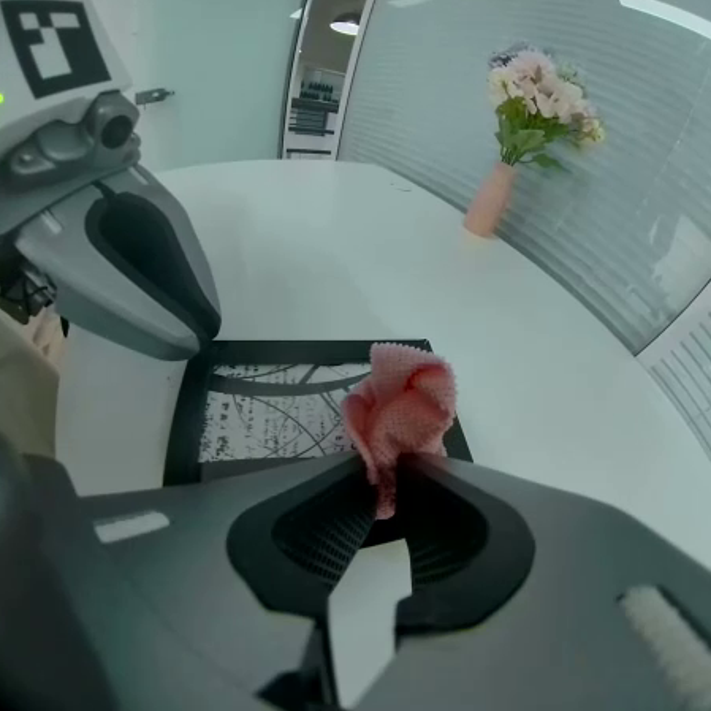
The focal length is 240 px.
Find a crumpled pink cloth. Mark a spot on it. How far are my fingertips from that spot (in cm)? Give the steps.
Where the fingertips would meet: at (372, 444), depth ~ 10.7 cm
Crumpled pink cloth: at (403, 401), depth ~ 10.6 cm
Ahead = object depth - fingertip depth = 10.6 - 10.7 = -0.1 cm
Right of the fingertips ~ 1.4 cm
Down from the fingertips ~ -2.2 cm
Distance = sqrt(ahead**2 + right**2 + down**2) = sqrt((-0.1)**2 + 1.4**2 + (-2.2)**2) = 2.6 cm
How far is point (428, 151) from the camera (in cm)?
50.1
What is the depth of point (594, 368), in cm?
22.9
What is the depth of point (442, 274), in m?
0.262
